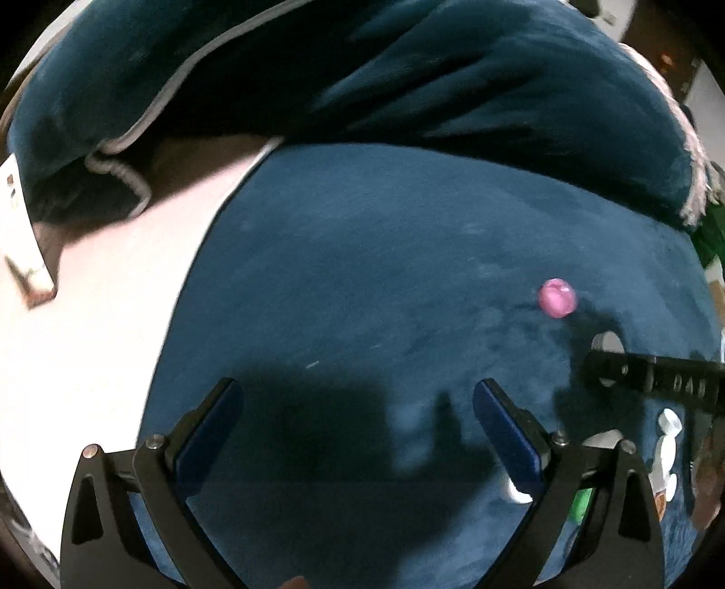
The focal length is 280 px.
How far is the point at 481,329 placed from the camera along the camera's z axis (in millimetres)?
166

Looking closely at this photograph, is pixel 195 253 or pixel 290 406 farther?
pixel 195 253

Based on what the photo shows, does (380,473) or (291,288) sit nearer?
(380,473)

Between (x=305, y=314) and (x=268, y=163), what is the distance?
0.17 metres

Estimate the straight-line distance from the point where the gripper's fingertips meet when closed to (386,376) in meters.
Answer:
0.02

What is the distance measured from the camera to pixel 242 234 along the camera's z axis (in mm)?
187

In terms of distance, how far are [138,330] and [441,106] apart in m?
0.33

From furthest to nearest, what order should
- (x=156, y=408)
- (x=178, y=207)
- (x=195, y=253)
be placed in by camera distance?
(x=178, y=207)
(x=195, y=253)
(x=156, y=408)

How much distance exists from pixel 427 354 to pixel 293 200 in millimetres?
156

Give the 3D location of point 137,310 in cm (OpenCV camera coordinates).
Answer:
(-15.4, 0.7, 14.5)

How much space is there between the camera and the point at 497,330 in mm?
166

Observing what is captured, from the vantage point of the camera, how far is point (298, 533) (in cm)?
9.9

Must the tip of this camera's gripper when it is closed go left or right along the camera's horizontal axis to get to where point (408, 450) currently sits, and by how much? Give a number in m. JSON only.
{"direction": "right", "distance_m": 0.025}

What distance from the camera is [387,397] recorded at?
14.1cm

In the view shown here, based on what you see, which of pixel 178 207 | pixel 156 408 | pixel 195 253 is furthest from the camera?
pixel 178 207

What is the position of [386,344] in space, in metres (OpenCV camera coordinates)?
(0.015, 0.025, 0.156)

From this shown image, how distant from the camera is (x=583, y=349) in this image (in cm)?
16.4

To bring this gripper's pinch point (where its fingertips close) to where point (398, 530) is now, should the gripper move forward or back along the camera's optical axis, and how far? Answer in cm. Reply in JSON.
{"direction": "back", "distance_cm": 2.7}

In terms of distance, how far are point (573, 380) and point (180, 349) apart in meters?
0.27

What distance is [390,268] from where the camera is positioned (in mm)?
183

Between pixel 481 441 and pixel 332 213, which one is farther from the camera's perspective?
pixel 332 213

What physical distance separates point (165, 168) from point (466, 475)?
373 millimetres

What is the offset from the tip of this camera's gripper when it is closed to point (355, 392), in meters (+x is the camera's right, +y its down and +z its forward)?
(-0.003, 0.014, 0.010)

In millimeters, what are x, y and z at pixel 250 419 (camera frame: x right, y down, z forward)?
(-58, 63, 127)

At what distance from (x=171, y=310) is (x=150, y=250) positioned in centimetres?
6.5

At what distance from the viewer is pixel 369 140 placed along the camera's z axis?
0.879 feet

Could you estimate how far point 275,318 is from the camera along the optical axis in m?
0.16
